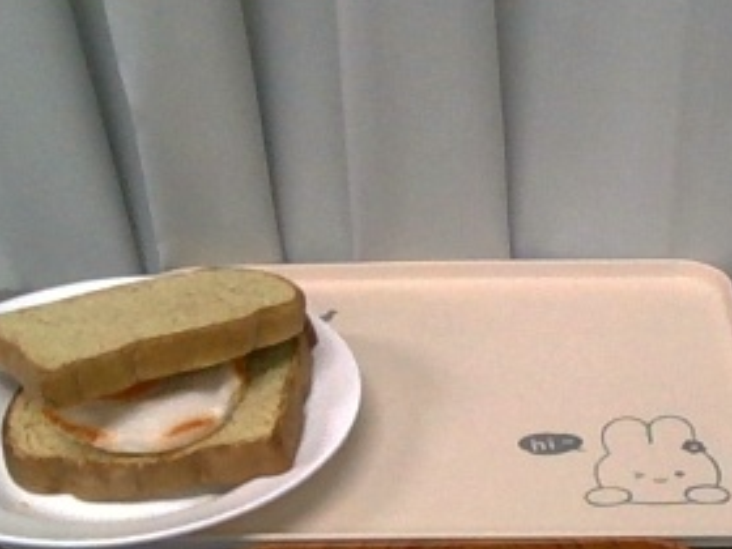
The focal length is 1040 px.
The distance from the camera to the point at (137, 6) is 60.9 cm.
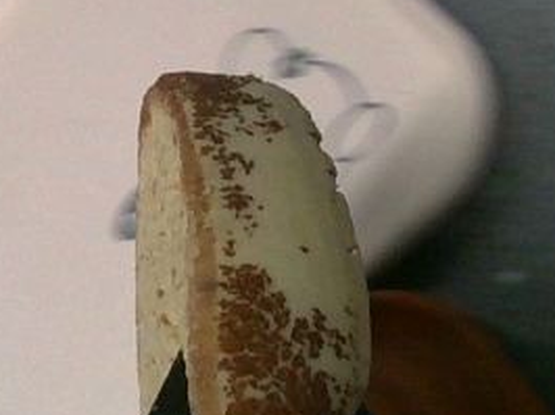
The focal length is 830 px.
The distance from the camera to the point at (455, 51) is 21.5 cm.
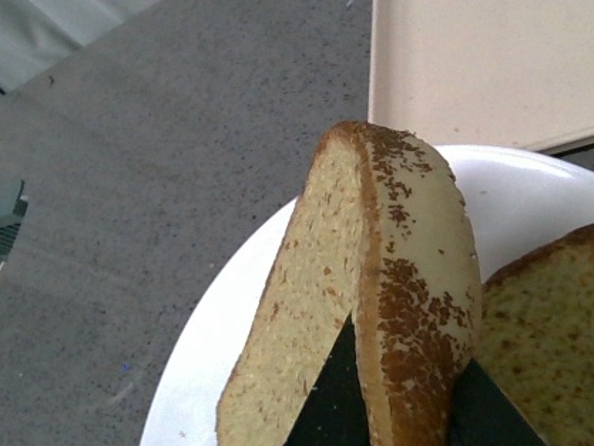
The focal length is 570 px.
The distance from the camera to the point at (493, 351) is 14.3 cm.
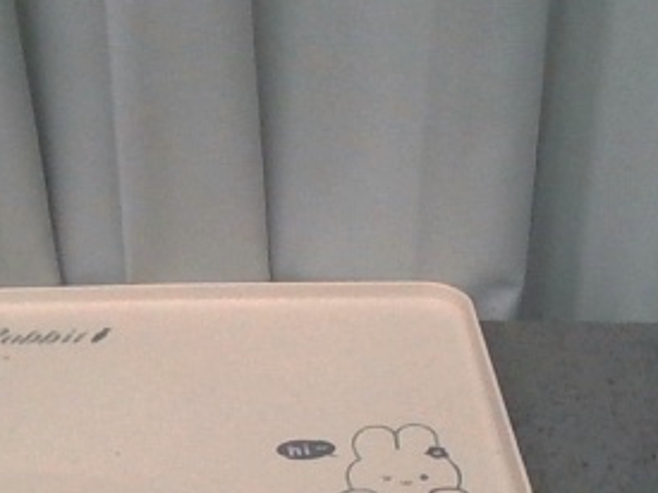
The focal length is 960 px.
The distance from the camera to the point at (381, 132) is 62.2 cm.
